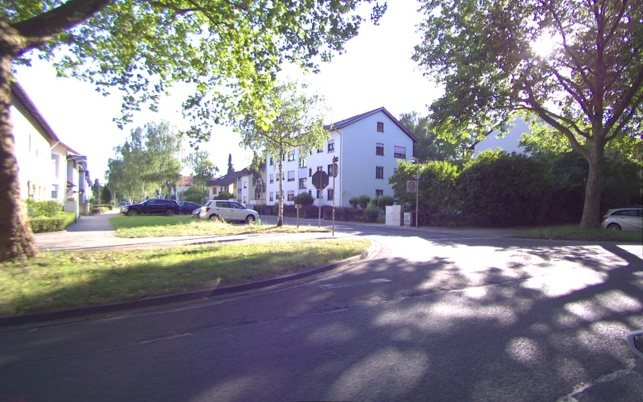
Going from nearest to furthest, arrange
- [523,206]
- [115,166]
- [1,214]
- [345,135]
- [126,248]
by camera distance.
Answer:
1. [1,214]
2. [126,248]
3. [523,206]
4. [345,135]
5. [115,166]

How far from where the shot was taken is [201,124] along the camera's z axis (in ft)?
34.2

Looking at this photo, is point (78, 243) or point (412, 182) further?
point (412, 182)

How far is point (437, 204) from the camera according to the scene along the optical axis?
87.1 feet

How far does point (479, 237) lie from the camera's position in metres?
15.5

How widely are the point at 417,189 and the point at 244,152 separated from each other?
13.8 m

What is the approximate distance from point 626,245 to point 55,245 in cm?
1960

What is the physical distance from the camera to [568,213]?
27.3 m

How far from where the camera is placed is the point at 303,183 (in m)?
47.4

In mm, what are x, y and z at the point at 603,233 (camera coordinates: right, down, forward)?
(13363, 1399, 15755)

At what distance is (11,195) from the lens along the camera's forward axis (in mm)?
5707

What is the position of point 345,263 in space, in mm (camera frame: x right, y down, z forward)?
(509, 1350, 7766)

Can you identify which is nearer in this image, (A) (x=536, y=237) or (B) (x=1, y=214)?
(B) (x=1, y=214)

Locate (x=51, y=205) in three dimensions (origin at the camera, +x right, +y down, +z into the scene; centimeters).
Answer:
(-1470, 10, 1778)

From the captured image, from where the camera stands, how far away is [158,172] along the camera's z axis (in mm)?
44794

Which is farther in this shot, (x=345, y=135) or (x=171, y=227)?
(x=345, y=135)

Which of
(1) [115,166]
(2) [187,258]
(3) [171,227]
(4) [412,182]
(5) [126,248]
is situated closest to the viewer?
(2) [187,258]

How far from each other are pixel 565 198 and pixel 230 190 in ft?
209

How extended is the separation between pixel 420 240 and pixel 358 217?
14.8 m

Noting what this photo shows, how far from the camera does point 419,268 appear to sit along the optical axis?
24.3 ft

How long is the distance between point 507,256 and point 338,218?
21.7 meters

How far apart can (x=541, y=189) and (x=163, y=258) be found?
27167 mm

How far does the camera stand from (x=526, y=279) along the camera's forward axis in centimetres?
666
